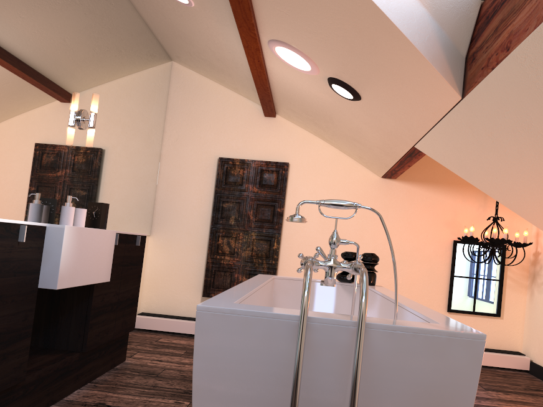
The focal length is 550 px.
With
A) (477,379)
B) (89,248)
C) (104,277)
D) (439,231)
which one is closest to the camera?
(477,379)

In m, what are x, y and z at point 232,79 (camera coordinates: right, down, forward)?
(-0.34, -1.06, 4.77)

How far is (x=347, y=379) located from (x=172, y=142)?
394 cm

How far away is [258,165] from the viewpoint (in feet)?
16.5

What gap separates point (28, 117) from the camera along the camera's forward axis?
275 centimetres

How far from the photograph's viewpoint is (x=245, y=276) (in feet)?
16.2

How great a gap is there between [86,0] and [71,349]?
203cm

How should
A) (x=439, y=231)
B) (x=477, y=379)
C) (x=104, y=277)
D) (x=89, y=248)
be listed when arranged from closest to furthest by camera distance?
(x=477, y=379), (x=89, y=248), (x=104, y=277), (x=439, y=231)

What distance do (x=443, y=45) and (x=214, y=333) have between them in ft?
5.23

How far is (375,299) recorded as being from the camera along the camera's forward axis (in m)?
3.04

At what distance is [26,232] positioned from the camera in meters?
2.11

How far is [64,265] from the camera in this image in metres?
2.29

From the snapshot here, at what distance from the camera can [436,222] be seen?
16.2 feet

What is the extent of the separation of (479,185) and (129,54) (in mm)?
2664

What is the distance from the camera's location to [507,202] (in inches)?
104

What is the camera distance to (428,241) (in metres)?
4.92

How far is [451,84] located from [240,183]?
284 centimetres

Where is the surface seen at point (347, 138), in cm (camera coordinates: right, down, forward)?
(60, -52, 445)

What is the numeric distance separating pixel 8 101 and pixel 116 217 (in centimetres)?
168

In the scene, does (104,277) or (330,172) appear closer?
(104,277)

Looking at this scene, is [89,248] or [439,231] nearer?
[89,248]

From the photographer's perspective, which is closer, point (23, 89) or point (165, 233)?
point (23, 89)

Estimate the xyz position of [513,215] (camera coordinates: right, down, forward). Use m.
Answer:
(2.13, 0.10, 4.90)
